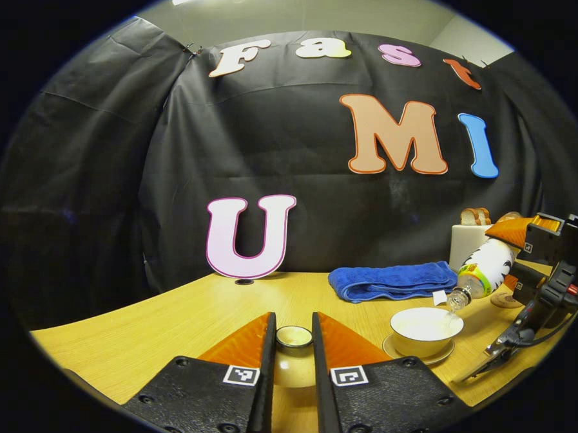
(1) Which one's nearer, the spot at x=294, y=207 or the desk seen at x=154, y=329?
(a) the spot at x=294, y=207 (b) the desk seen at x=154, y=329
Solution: (b)
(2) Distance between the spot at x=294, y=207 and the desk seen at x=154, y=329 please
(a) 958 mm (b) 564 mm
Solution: (b)
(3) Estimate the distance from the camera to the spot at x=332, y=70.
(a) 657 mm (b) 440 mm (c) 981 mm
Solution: (a)
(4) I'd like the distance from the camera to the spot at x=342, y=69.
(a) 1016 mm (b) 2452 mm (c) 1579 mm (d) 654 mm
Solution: (d)
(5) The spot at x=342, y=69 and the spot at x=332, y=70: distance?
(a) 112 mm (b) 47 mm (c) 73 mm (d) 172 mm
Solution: (b)
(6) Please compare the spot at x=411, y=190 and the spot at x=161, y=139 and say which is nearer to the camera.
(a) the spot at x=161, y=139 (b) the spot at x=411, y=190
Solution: (b)
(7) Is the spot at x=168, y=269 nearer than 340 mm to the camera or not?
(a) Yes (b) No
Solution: (b)
